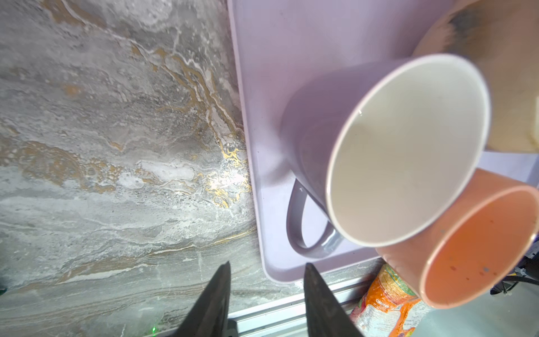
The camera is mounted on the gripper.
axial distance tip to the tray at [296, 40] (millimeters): 100
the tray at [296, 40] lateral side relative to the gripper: right
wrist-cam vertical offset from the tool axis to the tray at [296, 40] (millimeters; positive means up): +102
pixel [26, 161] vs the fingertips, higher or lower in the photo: higher
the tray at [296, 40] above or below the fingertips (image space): above
